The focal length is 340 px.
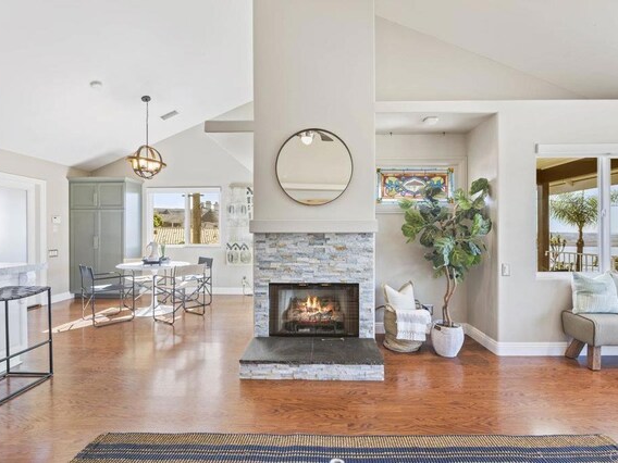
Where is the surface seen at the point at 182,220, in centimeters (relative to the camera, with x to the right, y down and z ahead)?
(-259, -23, 697)

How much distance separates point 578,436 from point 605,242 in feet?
7.68

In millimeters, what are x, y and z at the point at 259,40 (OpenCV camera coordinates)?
(-501, -1942, 3451)

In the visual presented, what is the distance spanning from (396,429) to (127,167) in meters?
6.80

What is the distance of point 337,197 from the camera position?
3447 mm

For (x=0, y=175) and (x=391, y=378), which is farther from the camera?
(x=0, y=175)

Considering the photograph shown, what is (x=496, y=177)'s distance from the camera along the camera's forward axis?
11.7 feet

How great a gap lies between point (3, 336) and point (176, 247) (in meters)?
3.85

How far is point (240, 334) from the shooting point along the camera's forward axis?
168 inches

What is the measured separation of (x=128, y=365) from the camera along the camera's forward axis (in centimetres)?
332

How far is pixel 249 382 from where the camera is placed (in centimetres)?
292

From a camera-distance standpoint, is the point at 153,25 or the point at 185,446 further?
the point at 153,25

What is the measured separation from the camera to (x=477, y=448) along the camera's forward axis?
2053 millimetres

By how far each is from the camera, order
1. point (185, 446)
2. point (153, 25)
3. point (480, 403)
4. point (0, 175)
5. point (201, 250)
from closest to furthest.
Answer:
point (185, 446)
point (480, 403)
point (153, 25)
point (0, 175)
point (201, 250)

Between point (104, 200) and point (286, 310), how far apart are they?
15.8ft

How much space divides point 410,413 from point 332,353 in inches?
33.5

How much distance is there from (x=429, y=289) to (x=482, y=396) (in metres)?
1.69

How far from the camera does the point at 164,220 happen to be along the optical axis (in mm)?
6996

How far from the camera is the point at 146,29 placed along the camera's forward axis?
400 cm

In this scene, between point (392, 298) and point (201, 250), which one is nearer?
point (392, 298)

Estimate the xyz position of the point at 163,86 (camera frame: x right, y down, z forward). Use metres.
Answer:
(-2.14, -2.15, 5.04)

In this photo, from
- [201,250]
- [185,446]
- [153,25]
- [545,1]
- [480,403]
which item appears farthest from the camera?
[201,250]

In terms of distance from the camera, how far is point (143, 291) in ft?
20.8
